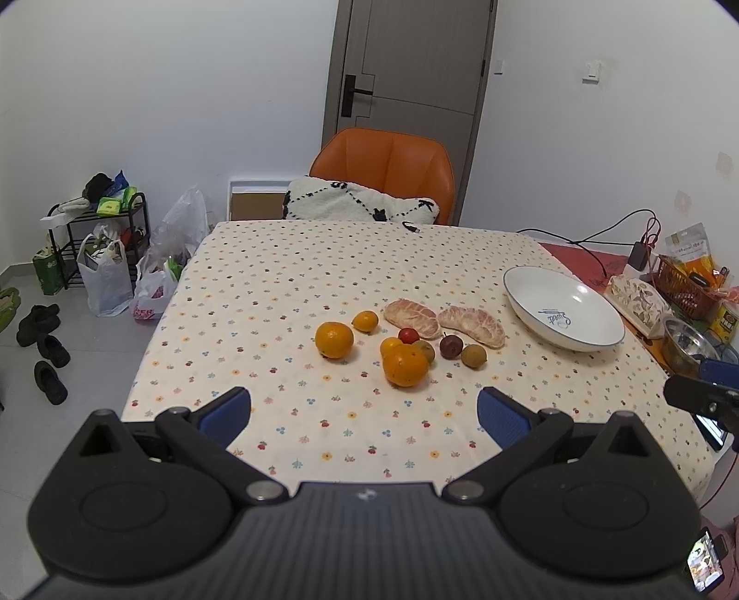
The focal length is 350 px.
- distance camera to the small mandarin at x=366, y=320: 14.9 inches
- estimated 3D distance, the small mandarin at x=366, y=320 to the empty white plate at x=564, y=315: 12.3 inches
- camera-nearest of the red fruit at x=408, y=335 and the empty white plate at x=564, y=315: the red fruit
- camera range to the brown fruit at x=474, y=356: 13.7 inches
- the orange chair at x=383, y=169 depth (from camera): 42.5 inches
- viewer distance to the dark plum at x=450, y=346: 14.0 inches
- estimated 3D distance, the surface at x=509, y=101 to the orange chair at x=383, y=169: 37.3 inches
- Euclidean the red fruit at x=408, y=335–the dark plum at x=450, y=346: 1.8 inches
